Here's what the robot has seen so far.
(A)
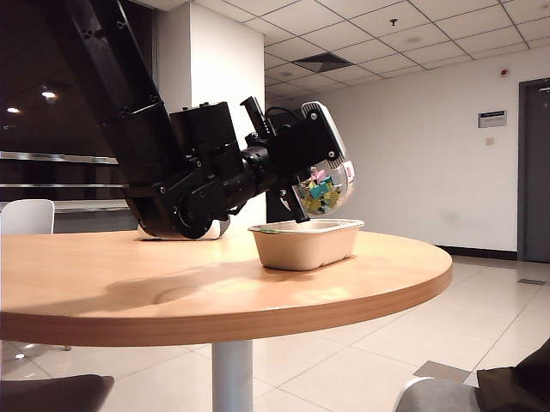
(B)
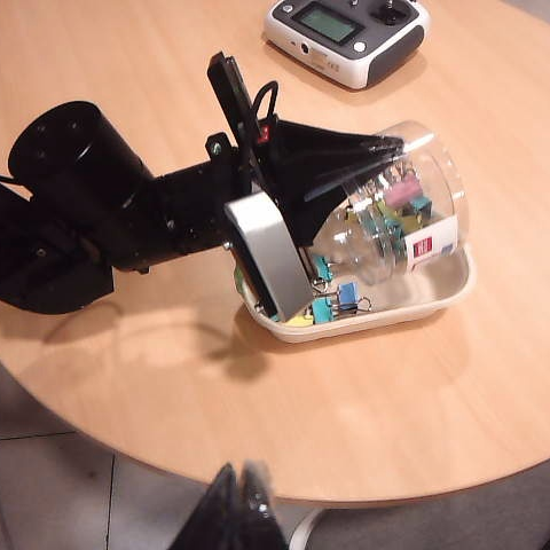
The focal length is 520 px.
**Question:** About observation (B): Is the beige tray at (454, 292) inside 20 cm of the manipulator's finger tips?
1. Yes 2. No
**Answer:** 2

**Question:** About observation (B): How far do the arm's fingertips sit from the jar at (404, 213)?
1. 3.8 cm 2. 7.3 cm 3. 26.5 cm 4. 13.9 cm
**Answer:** 3

